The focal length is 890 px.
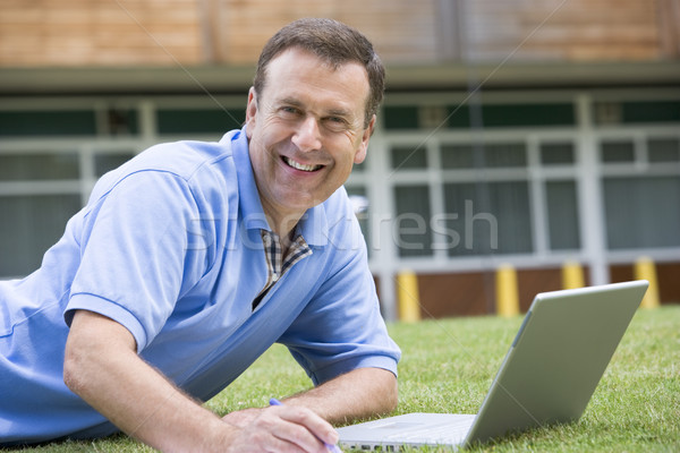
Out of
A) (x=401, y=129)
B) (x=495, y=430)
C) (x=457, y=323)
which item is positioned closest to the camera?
(x=495, y=430)

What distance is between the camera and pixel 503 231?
15578mm

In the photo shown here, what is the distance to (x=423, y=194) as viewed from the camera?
15.3m

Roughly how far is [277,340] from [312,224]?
0.54 metres

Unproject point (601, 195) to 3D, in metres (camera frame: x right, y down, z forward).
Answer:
(4.66, -0.56, 15.88)

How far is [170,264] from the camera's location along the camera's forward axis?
7.62ft

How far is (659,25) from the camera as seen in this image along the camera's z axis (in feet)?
46.3

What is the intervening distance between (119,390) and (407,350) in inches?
136

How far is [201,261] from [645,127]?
14.5m

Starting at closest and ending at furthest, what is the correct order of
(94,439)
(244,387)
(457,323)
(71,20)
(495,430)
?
(495,430) < (94,439) < (244,387) < (457,323) < (71,20)

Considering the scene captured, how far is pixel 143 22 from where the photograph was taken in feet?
41.8

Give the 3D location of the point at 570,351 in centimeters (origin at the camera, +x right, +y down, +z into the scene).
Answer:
(61, 33, 234)

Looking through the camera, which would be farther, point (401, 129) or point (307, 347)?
point (401, 129)

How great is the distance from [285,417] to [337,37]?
120 centimetres

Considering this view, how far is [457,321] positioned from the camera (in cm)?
880

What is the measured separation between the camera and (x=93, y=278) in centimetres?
221

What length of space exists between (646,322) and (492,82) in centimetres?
871

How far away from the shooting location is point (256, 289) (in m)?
2.67

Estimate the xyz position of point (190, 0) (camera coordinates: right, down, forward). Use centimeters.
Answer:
(-216, -328, 1292)

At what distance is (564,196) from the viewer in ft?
51.7

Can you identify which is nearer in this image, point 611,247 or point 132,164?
point 132,164

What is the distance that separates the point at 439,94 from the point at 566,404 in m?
12.6

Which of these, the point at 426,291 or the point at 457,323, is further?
the point at 426,291
